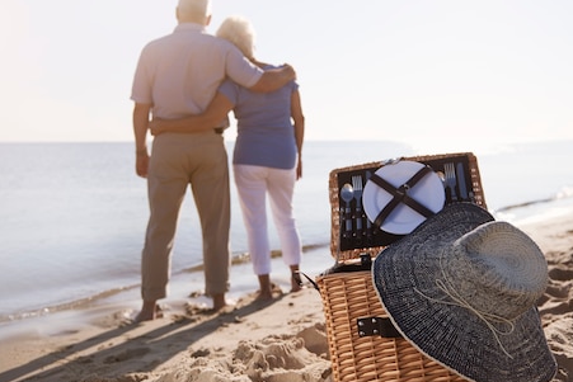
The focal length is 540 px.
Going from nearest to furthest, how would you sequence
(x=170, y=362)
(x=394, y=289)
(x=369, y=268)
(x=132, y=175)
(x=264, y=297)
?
(x=394, y=289) < (x=369, y=268) < (x=170, y=362) < (x=264, y=297) < (x=132, y=175)

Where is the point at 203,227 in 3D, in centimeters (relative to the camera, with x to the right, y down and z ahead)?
(-62, 28, 411)

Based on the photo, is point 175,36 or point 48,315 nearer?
point 175,36

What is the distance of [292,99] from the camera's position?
4.39 meters

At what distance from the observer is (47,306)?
474 centimetres

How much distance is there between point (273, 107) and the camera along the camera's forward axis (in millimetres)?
4222

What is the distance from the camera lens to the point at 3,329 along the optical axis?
4.11 metres

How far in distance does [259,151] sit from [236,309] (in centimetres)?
123

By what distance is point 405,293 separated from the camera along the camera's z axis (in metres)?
1.85

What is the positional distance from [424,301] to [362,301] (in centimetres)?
28

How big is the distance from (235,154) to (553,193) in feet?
34.2

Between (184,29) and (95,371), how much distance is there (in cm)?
230

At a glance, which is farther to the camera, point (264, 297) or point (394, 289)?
point (264, 297)

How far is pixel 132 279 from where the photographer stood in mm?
5751

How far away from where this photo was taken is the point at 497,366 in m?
1.73

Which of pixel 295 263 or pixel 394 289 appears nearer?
pixel 394 289

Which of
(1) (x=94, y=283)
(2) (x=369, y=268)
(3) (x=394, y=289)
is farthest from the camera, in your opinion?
(1) (x=94, y=283)

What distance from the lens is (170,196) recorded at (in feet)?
12.8

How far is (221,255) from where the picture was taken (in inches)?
162

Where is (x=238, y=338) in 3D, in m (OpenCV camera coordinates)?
(-0.30, 0.91, 3.40)

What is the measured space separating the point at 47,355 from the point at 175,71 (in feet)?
6.55

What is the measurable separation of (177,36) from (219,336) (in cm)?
207

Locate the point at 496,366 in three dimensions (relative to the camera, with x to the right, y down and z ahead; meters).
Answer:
(0.68, 0.57, 1.73)
